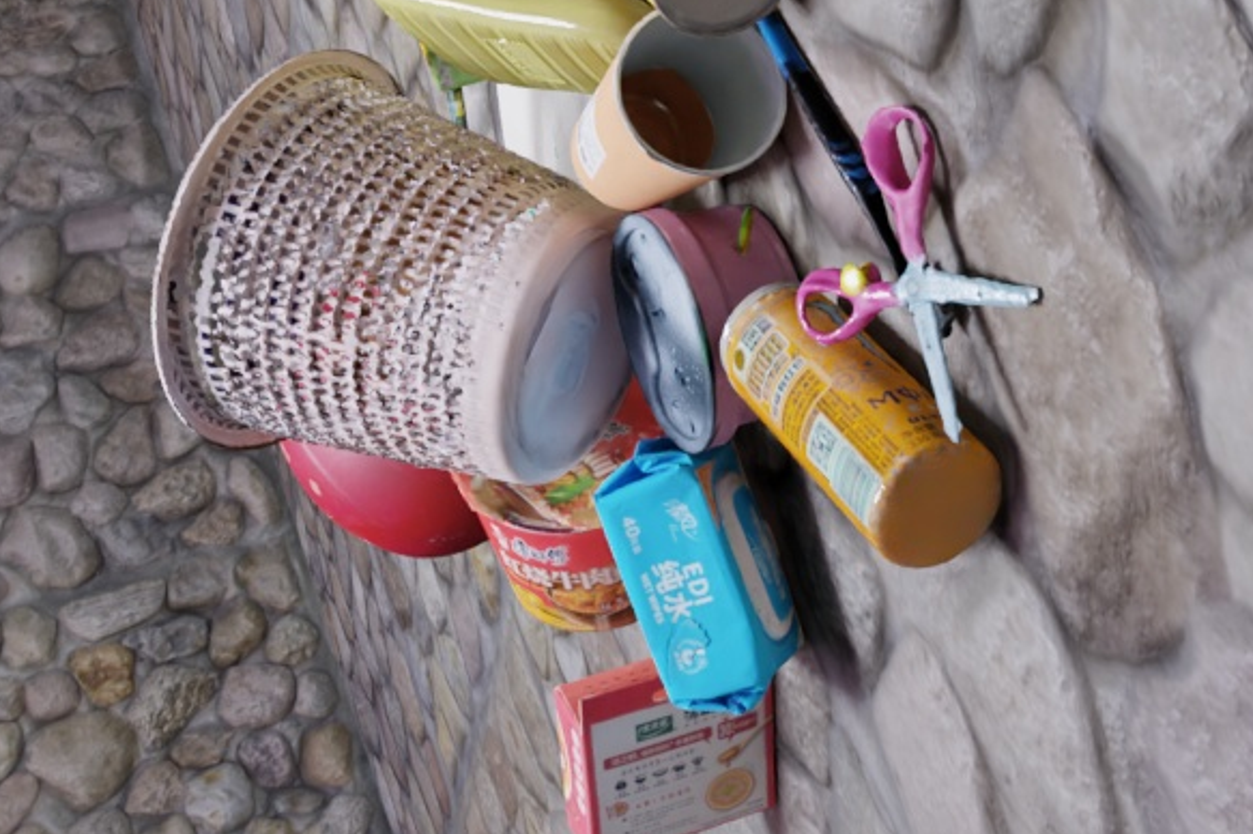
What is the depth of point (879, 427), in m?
0.778
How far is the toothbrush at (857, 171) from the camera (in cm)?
80.6
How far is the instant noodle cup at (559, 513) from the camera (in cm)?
111.5
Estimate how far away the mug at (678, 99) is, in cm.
90.6
